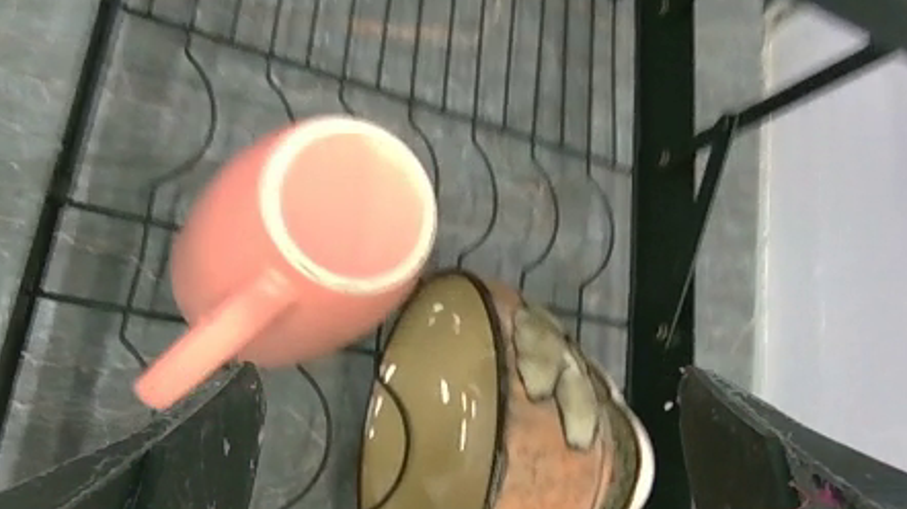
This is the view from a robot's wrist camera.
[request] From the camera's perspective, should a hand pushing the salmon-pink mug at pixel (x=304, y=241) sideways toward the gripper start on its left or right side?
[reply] left
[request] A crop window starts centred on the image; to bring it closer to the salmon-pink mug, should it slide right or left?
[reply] left
